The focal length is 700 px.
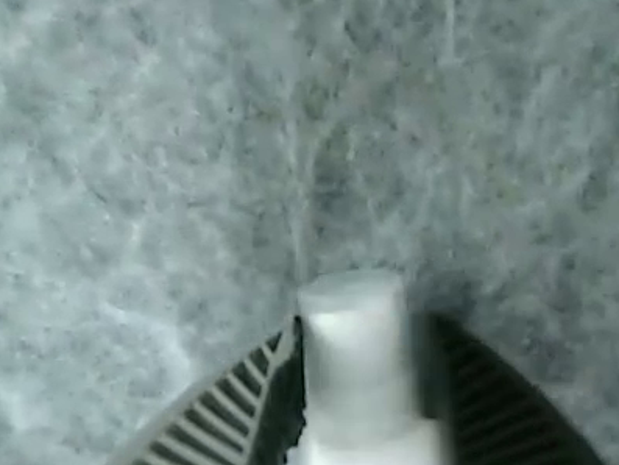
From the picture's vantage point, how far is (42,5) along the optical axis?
4.79 inches

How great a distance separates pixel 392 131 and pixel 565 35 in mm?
31

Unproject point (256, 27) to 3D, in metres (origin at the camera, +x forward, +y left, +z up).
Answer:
(0.117, 0.008, 0.033)

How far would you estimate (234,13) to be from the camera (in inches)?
4.60

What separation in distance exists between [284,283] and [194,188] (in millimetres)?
22

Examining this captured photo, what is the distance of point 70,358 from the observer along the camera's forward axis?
135 mm

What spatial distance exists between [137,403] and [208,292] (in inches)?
1.04

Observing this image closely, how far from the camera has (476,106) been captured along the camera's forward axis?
11.4cm

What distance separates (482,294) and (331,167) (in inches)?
1.34

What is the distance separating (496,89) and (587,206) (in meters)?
0.025

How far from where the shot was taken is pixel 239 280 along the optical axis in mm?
126

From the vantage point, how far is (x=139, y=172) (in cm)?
12.5

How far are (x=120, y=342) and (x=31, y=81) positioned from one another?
4.7cm

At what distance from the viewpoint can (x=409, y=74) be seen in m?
0.114

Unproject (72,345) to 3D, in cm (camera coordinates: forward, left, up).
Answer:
(13.4, 4.3, -2.1)

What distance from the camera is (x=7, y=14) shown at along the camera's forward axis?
0.123 metres

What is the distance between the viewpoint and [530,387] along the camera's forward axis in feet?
0.343

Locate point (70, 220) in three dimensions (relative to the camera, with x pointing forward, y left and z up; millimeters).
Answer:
(129, 42, 2)
